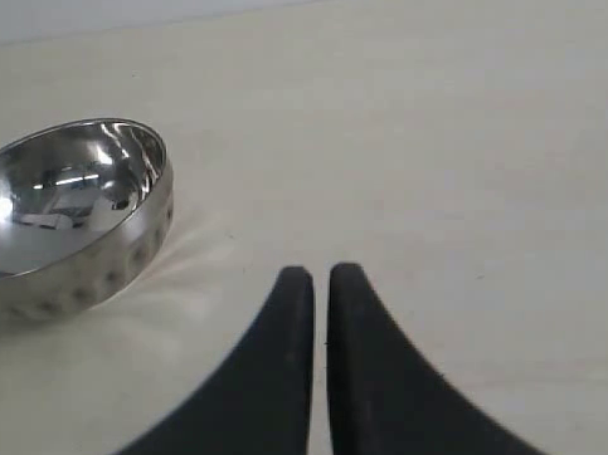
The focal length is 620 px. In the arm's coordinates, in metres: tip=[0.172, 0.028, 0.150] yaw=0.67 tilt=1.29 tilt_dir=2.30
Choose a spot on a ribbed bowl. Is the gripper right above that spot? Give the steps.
Ribbed bowl: at (48, 214)
Spot straight below the gripper: below the image
Offset right in the image ≈ -0.214 m
Offset up in the image ≈ 0.232 m
Image right, in the arm's axes = (cos(yaw), sin(yaw)) = (cos(0.67), sin(0.67)) = (0.784, 0.621)
Image up, in the arm's axes = (-sin(yaw), cos(yaw)) = (-0.621, 0.784)
Move = offset right * image right + offset up * image up = -0.214 * (0.784, 0.621) + 0.232 * (-0.621, 0.784) = (-0.312, 0.049) m
Target = tip + move = (0.172, 0.028) + (-0.312, 0.049) = (-0.140, 0.077) m
Distance to move = sqrt((-0.312)^2 + 0.049^2) = 0.316 m
Lined up (within 0.02 m)? 0.316 >= 0.02, so no
